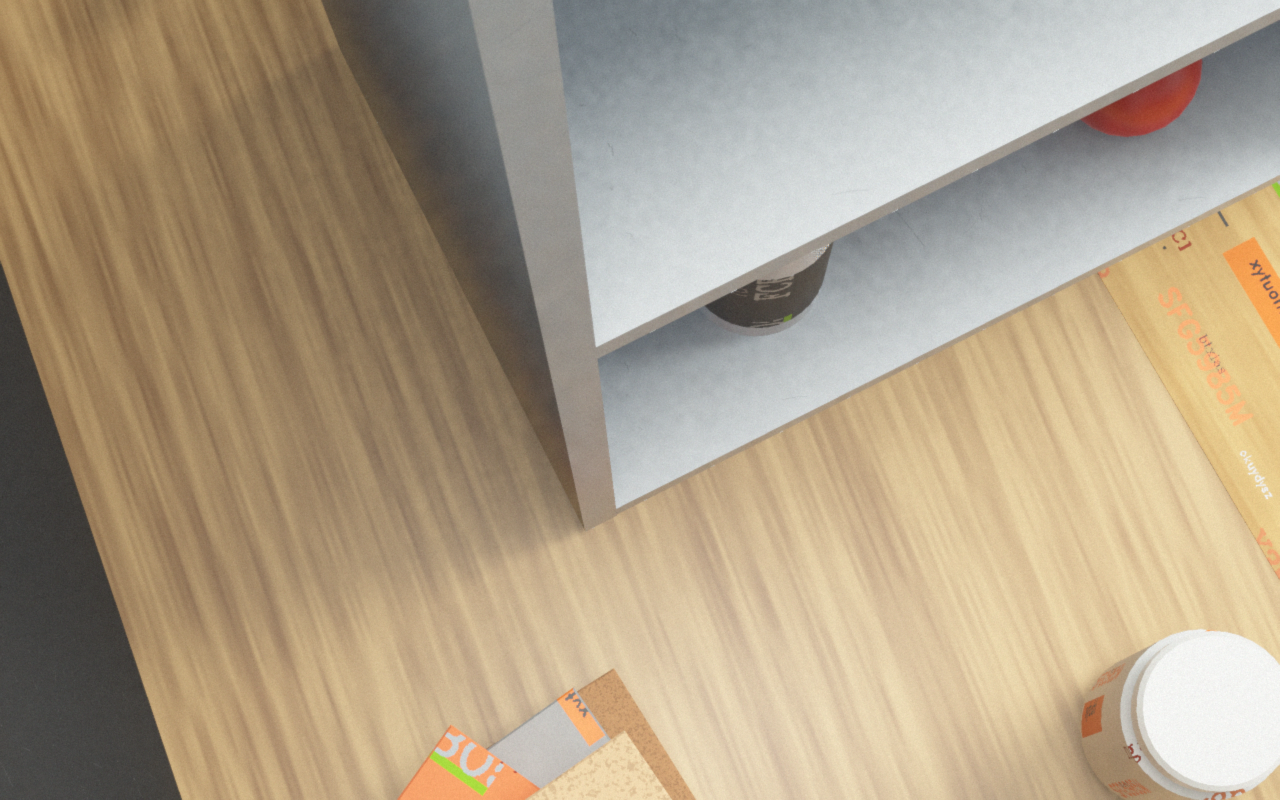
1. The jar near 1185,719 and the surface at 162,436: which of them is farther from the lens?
The surface at 162,436 sits farther back.
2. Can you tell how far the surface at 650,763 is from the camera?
The surface at 650,763 sits about 36.3 inches away.
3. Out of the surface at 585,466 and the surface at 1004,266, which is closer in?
It's the surface at 585,466.
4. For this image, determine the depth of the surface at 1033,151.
Somewhere near 39.3 inches.
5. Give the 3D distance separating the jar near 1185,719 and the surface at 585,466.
9.4 inches
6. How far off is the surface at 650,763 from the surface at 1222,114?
I get 14.7 inches.
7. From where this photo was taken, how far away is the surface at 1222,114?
Somewhere near 39.4 inches.
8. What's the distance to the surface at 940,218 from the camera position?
It's about 39.1 inches away.
